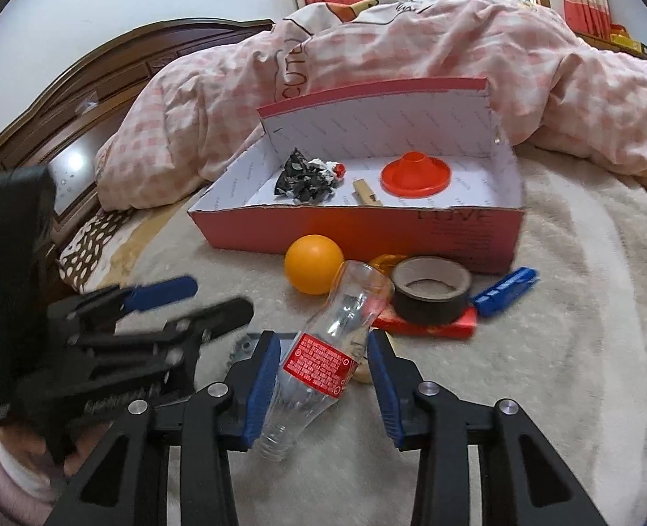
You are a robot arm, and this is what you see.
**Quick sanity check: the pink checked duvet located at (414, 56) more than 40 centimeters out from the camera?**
No

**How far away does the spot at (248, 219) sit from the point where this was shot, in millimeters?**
Close to 212 millimeters.

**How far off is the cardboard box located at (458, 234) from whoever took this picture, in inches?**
6 inches.

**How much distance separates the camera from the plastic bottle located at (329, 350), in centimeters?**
It's about 11 centimeters away.

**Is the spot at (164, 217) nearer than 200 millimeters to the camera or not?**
No

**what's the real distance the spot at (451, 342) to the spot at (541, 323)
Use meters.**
Straight line: 0.06 meters.

